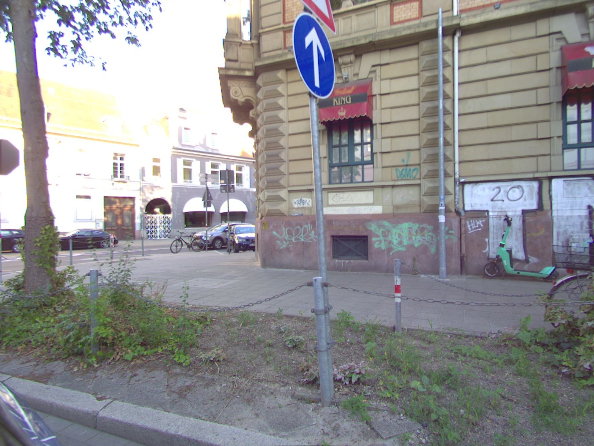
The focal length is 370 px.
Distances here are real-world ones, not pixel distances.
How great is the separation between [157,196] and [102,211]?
4.78 m

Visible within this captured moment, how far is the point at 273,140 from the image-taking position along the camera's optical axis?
30.4 ft

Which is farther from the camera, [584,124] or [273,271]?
[273,271]

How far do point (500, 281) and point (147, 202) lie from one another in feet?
105

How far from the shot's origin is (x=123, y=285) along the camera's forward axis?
804cm

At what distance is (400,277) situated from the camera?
25.0ft

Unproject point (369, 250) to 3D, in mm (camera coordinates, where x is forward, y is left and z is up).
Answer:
(8269, -1640, -607)

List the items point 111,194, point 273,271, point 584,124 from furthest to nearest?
point 111,194 → point 273,271 → point 584,124

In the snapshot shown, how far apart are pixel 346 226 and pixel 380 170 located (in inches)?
57.0

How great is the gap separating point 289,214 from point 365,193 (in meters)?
1.98

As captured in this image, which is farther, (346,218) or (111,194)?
(111,194)

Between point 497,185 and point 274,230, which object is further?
point 274,230

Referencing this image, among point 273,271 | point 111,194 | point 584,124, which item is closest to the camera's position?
point 584,124

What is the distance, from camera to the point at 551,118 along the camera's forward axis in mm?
6882

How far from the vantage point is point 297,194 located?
920 cm

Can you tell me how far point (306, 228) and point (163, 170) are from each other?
95.2 feet

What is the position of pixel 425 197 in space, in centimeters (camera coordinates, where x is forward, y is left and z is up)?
(779, -274, 52)

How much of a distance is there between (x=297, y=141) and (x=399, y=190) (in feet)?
9.19

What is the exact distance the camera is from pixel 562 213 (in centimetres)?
674

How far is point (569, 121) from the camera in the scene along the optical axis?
6.84 m

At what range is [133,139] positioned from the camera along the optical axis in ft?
108

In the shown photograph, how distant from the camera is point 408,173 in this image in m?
8.04

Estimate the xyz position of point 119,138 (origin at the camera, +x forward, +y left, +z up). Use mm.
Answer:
(32446, 15203, 7018)
